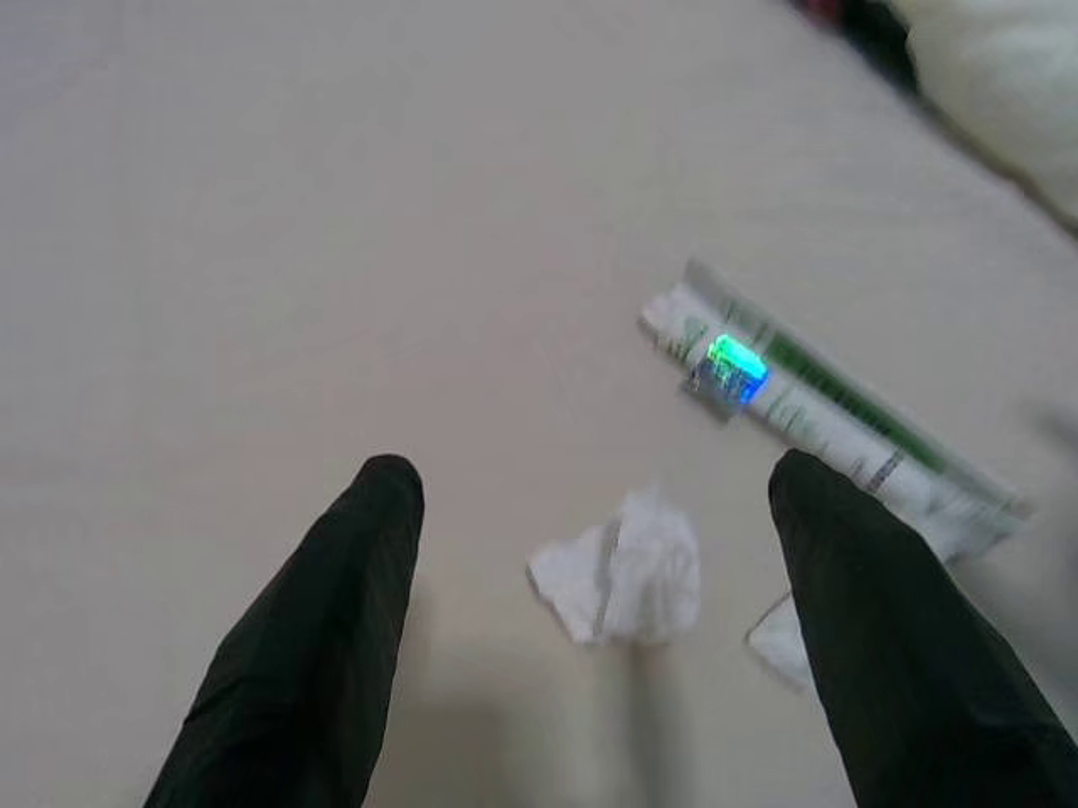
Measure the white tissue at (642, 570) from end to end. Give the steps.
Physical size ≈ 5.2 cm
Opposite edges: (562, 622), (694, 538)
Size in the image = √((694 − 562)² + (622 − 538)²) = 156 px
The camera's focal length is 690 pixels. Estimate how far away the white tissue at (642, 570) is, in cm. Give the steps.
Distance = focal length × physical size / size in the image = 690 × 5.2 / 156 = 23.0 cm
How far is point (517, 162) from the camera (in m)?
0.336
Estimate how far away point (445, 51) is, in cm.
39.6
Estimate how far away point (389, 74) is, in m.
0.384
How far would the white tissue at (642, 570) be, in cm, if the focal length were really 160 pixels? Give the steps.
Distance = focal length × physical size / size in the image = 160 × 5.2 / 156 = 5.3 cm
